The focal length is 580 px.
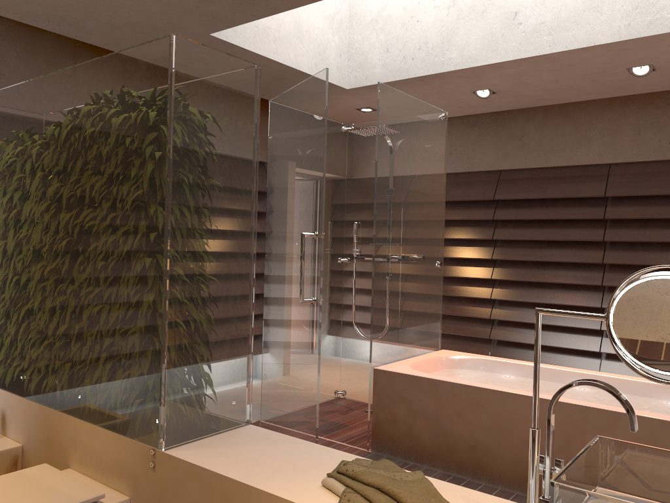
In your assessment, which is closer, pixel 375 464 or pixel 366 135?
pixel 375 464

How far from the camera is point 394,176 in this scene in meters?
3.61

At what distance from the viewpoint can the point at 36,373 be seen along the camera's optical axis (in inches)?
83.6

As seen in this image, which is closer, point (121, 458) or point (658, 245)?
point (121, 458)

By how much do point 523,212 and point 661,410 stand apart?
2654mm

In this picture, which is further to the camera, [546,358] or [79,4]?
[546,358]

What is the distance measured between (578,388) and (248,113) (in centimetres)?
263

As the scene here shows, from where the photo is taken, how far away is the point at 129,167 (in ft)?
5.85

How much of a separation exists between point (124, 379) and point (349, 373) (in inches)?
119

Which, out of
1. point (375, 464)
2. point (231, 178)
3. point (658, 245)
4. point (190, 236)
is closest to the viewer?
point (375, 464)

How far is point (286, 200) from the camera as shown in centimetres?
366

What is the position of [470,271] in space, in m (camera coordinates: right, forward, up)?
(1.32, 5.68, -0.20)

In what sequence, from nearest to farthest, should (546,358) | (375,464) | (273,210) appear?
1. (375,464)
2. (273,210)
3. (546,358)

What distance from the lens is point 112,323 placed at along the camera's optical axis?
1828 millimetres

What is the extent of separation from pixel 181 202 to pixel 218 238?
0.58 feet

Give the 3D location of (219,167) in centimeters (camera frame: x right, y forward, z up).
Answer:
(-36, 180, 26)

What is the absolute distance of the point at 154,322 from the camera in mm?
1699

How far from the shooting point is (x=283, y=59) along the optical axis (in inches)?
162

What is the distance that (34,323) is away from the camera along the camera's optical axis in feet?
7.02

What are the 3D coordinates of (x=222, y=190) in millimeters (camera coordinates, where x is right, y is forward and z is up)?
(-351, 1817, 192)

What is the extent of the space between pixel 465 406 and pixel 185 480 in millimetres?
1864

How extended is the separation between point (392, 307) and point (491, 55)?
73.7 inches

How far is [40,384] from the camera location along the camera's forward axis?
2.11m
